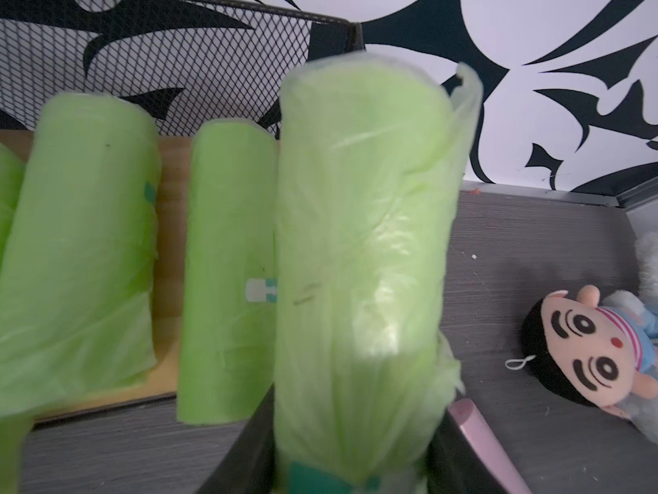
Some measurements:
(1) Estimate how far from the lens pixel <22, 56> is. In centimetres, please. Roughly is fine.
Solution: 28
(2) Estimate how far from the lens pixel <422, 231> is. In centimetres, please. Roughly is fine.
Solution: 6
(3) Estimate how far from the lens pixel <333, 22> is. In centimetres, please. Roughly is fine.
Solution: 25
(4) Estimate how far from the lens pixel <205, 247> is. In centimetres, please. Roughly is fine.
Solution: 13
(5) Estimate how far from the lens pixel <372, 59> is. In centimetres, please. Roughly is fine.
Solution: 6
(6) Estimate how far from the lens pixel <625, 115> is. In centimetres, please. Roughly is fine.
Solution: 37
